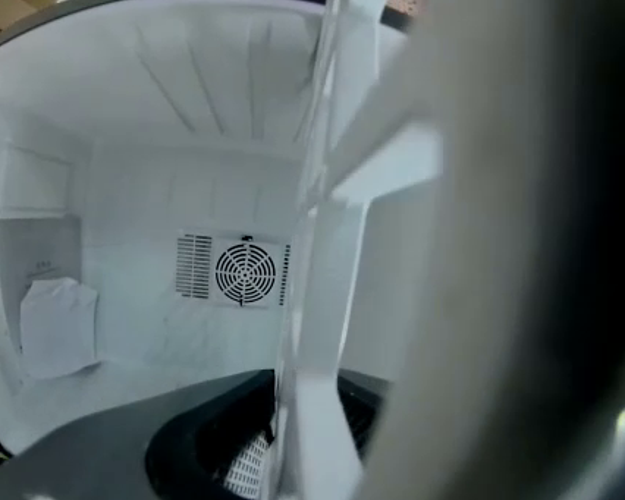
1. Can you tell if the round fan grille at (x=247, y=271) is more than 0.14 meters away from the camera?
yes
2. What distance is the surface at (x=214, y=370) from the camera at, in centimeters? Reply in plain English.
In this image, the depth of the surface at (x=214, y=370) is roughly 22.8 centimeters.
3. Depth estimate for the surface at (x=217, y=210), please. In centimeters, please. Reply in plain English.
The surface at (x=217, y=210) is at a depth of 24.2 centimeters.
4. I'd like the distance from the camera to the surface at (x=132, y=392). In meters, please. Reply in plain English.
The distance between the lens and the surface at (x=132, y=392) is 0.184 meters.
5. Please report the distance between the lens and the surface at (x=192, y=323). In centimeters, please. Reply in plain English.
The surface at (x=192, y=323) has a depth from the camera of 23.8 centimeters.
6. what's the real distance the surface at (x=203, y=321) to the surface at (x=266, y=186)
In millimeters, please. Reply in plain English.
The estimated distance from the surface at (x=266, y=186) to the surface at (x=203, y=321) is 179 millimeters.
